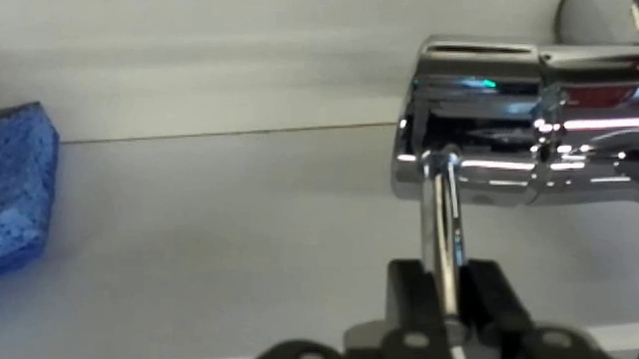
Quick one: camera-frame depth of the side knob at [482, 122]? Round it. Maybe 21 cm.
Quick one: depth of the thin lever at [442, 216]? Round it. Maybe 19 cm.
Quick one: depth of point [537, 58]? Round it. Maybe 21 cm.
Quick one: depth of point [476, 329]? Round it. Maybe 15 cm.
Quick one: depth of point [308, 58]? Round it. Maybe 27 cm.
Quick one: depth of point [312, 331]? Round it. Maybe 23 cm.
